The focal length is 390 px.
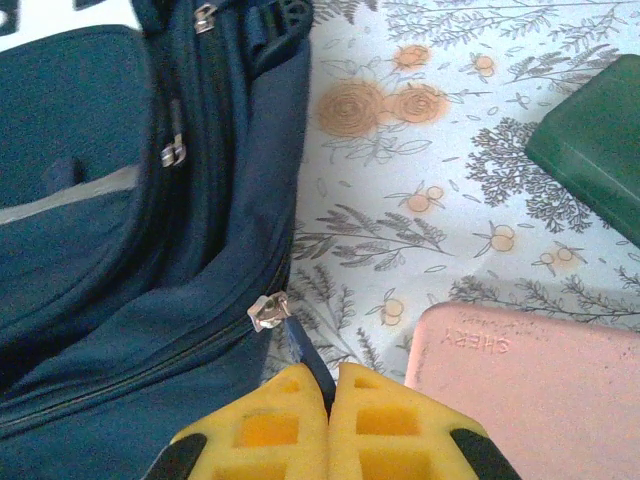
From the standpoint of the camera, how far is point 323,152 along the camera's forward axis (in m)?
0.237

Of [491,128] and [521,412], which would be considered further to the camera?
[491,128]

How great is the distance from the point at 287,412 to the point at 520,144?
210 millimetres

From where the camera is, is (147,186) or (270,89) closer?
(147,186)

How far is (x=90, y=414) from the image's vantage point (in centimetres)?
14.3

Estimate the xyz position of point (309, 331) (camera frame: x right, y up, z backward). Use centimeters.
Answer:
(-0.7, -4.7, -19.9)

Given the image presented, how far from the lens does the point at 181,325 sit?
0.137 meters

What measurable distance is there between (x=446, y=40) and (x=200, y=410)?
25.8cm

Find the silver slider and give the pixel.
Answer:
(267, 311)

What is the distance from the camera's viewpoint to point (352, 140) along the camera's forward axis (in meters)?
0.237

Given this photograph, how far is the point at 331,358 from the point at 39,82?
19.2 cm

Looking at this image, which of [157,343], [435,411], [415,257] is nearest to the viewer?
[435,411]

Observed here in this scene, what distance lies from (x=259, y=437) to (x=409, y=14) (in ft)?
0.932

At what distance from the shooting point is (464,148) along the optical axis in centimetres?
22.5

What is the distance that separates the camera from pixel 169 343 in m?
0.138

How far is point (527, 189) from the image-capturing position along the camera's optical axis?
8.30 inches

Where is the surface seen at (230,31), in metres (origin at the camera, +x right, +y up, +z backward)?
(-0.044, 0.099, -0.185)

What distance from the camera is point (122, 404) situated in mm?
143
